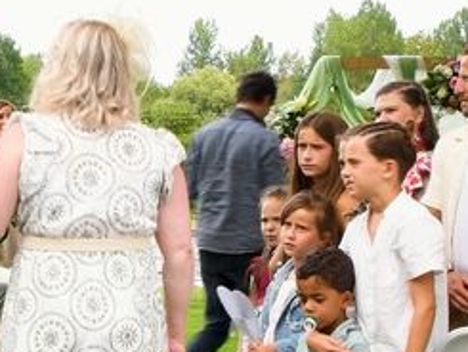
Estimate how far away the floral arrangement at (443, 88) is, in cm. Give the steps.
Edge pixels: (441, 62), (441, 111)
True size ~ 26.2 cm
Size in the image = 111 - 62 = 49 px
Focal length ~ 1830 px
Distance = focal length * true size / size in the image = 1830 * 26.2 / 49 = 978.5 cm
